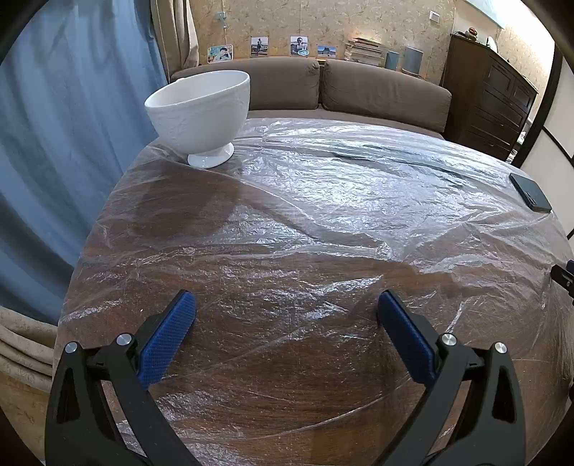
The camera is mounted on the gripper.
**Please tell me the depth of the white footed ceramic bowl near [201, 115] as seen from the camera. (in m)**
~0.115 meters

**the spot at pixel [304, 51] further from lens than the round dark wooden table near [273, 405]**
yes

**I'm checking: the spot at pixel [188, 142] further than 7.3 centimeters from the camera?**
yes

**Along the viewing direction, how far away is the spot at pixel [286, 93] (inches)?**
~41.2 inches

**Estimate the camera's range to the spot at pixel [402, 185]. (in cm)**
~15.2 centimeters

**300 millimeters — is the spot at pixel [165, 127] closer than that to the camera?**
yes

